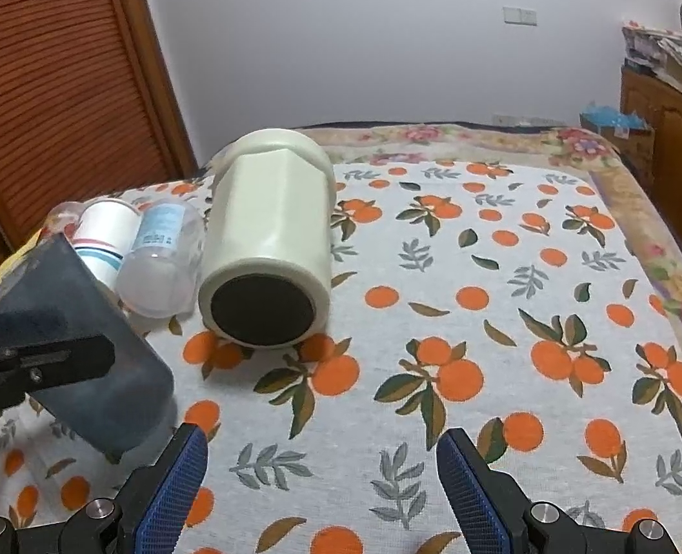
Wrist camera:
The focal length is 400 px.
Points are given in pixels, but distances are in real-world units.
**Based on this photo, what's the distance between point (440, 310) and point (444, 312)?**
That's roughly 3 millimeters.

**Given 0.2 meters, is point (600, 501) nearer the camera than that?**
Yep.

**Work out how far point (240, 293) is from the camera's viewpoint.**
About 192 millimeters from the camera.

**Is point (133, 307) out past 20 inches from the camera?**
Nope.

